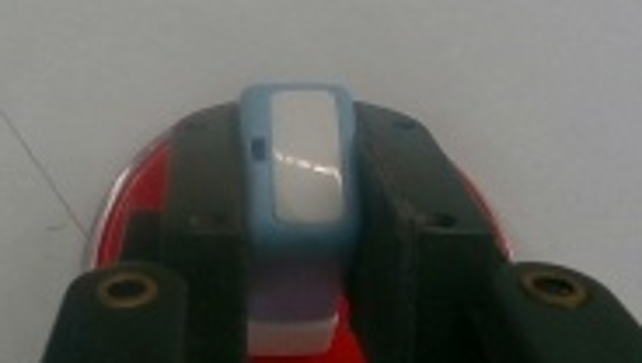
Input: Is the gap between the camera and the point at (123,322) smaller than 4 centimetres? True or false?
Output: false
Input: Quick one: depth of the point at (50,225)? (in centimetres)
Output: Close to 14.9 centimetres.
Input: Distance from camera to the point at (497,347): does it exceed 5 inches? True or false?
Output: false
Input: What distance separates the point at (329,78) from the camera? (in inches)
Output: 7.0 inches from the camera.
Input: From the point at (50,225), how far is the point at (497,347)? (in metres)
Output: It's about 0.105 metres.
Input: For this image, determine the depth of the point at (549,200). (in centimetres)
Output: Maybe 17.1 centimetres.
